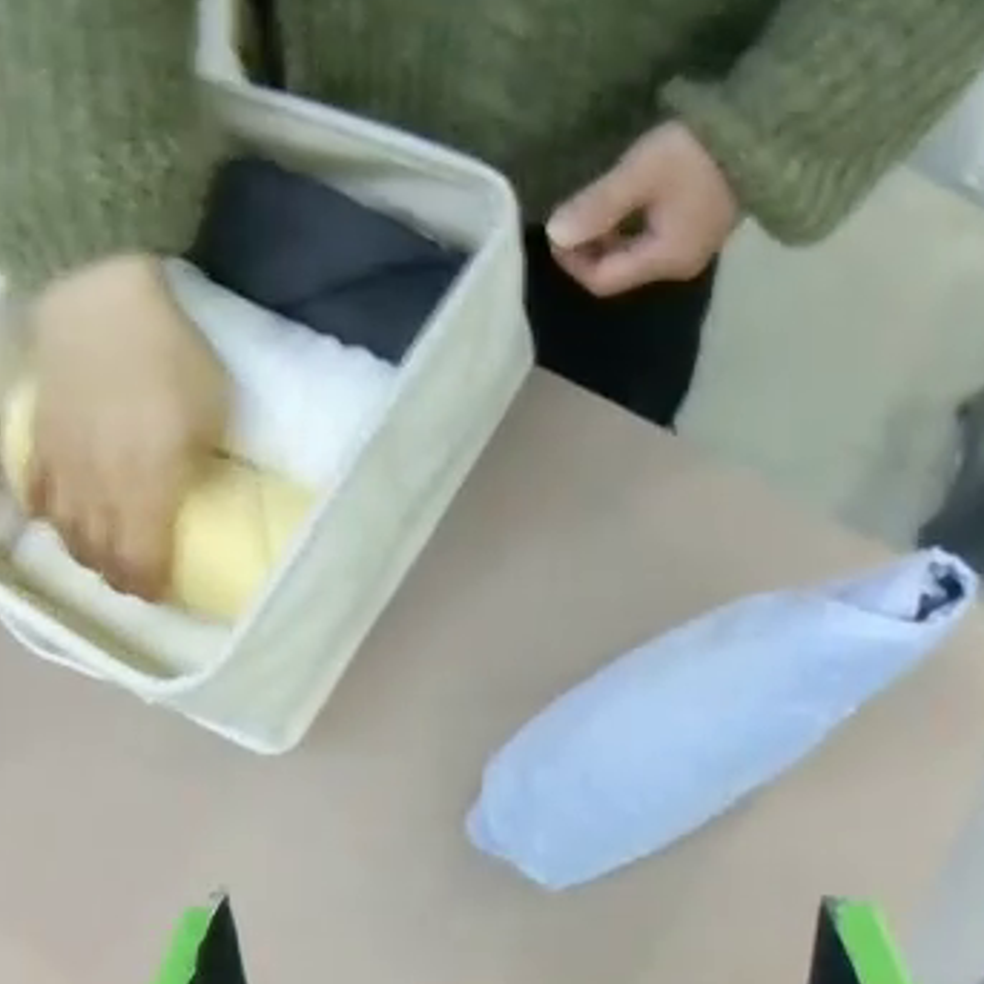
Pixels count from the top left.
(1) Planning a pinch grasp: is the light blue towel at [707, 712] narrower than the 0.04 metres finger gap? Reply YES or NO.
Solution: NO
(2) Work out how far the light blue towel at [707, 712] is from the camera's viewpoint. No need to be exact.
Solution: Around 16 inches.
